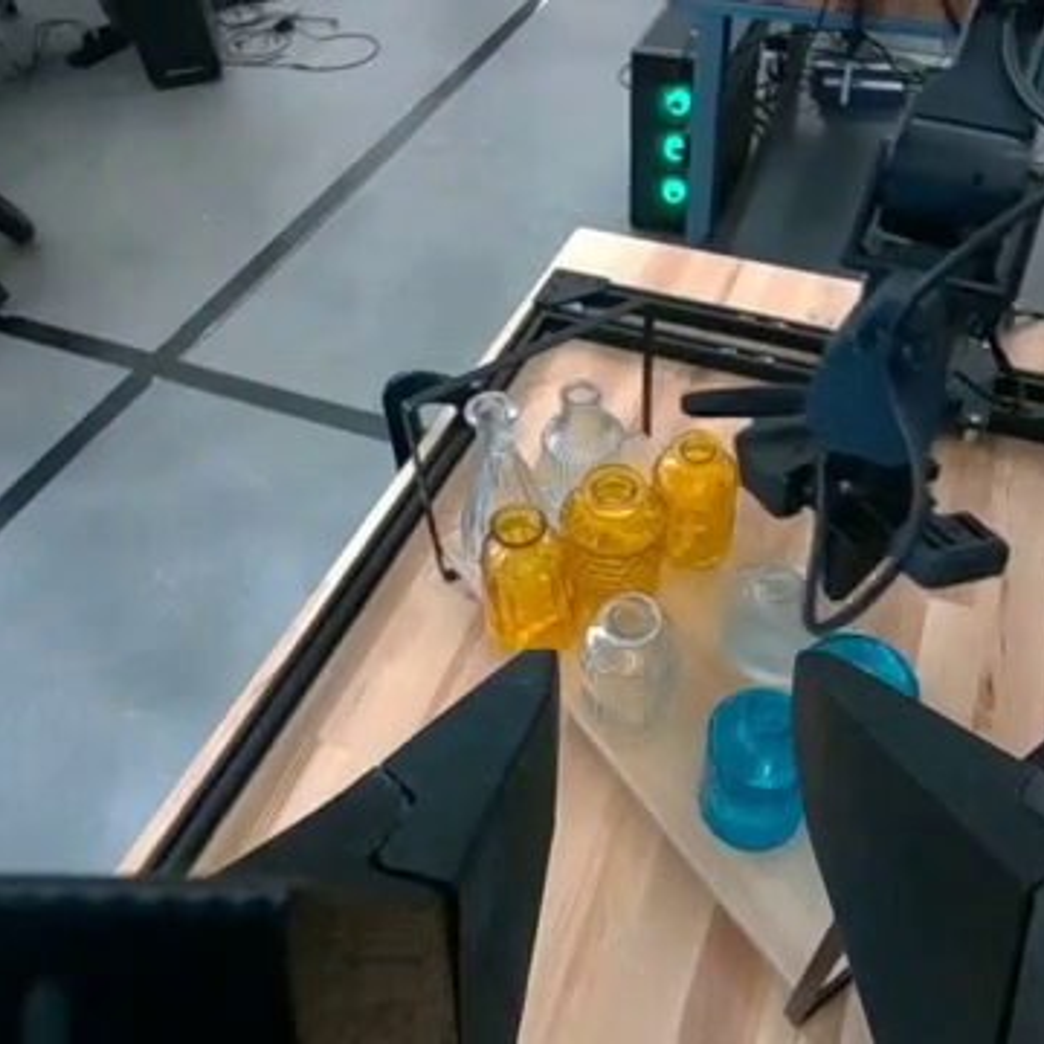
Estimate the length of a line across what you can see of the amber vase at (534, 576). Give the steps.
Physical size: about 5.4 cm
Edge pixels: (482, 580), (566, 574)
Size in the image = sqrt((566 - 482)^2 + (580 - 574)^2) = 84 px
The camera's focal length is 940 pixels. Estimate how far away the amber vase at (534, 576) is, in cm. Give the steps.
Depth = focal length * physical size / size in the image = 940 * 5.4 / 84 = 60.4 cm
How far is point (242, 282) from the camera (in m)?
2.504
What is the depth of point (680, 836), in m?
0.562
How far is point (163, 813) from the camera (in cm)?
60.9
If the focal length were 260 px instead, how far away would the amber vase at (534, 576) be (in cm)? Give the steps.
Depth = focal length * physical size / size in the image = 260 * 5.4 / 84 = 16.7 cm
